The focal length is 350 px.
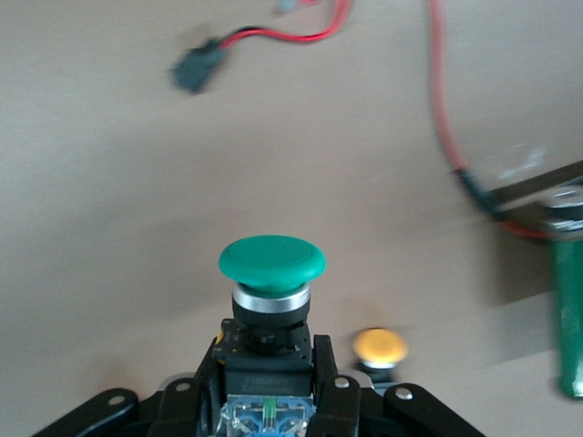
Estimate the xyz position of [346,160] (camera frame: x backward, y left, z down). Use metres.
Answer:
(-0.267, -0.039, -0.047)

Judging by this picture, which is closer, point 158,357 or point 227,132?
point 227,132

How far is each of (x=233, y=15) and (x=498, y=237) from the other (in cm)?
26.7

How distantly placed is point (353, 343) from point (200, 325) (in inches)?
5.62

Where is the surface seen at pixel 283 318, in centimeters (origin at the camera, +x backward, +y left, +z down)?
(-12.1, 0.4, 3.3)

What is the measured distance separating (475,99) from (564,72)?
0.065 metres

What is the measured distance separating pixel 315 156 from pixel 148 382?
26.6 cm

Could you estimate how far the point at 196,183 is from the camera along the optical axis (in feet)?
0.874

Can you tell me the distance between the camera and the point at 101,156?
0.254 m

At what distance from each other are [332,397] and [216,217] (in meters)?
0.193

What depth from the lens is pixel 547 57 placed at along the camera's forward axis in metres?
0.247

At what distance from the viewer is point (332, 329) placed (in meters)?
0.325

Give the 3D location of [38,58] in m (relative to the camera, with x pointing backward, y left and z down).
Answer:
(-0.229, 0.167, -0.107)

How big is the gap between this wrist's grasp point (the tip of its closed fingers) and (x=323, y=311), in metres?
0.158

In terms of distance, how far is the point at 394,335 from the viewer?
0.327m

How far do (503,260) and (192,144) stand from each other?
276 millimetres

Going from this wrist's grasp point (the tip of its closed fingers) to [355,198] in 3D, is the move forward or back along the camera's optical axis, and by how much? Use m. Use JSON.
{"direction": "forward", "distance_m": 0.114}

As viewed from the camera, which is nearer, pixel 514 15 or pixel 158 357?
pixel 514 15

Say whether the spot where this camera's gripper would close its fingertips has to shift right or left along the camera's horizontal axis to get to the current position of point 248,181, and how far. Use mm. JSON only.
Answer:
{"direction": "left", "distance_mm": 25}

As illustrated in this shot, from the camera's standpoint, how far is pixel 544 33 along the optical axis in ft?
0.791

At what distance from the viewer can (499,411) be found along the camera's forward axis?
14.89 inches

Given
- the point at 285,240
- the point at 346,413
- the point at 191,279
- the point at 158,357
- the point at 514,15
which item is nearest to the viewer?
the point at 346,413

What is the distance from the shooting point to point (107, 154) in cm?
25.4

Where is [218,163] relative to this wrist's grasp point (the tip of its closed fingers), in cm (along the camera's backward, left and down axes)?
(-9.8, 4.6, -10.6)

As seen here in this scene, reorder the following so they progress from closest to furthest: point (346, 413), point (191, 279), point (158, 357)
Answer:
point (346, 413) < point (191, 279) < point (158, 357)

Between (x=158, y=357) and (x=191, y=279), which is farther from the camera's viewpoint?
(x=158, y=357)

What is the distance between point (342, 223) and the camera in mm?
286
